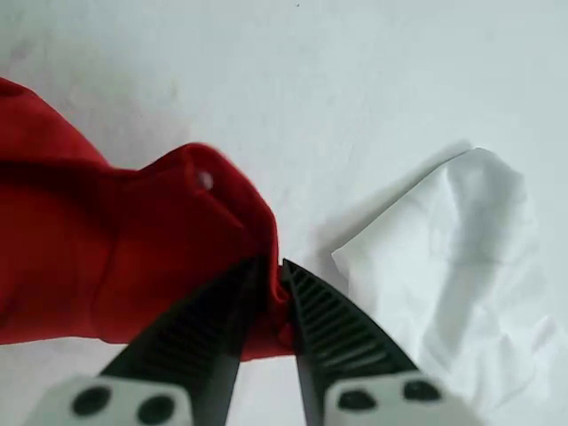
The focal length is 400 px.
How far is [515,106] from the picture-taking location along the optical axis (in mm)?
300

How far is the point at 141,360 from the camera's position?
0.087m

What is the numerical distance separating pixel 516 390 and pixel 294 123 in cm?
24.3

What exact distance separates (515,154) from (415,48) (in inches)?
4.31

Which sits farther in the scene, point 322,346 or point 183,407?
point 322,346

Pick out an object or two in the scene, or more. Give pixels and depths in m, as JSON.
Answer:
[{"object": "red shirt", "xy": [106, 248], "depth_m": 0.182}, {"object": "white shirt", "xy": [461, 257], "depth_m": 0.267}]

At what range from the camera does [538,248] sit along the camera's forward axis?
274 mm

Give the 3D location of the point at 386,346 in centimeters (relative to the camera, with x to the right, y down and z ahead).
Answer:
(2.1, 3.1, 9.3)

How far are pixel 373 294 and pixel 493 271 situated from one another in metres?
0.087

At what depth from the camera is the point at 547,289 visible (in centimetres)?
29.6

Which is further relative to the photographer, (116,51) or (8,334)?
(116,51)

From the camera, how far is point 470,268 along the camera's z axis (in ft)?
0.866

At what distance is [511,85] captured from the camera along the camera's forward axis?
29.9 cm

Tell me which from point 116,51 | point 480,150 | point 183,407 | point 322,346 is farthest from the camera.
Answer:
point 480,150

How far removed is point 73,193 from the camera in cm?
18.0

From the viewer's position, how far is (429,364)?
254 mm

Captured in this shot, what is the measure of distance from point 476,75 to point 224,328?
27.4 cm

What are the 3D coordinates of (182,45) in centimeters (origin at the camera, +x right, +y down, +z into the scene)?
(-6.5, -9.8, 23.5)
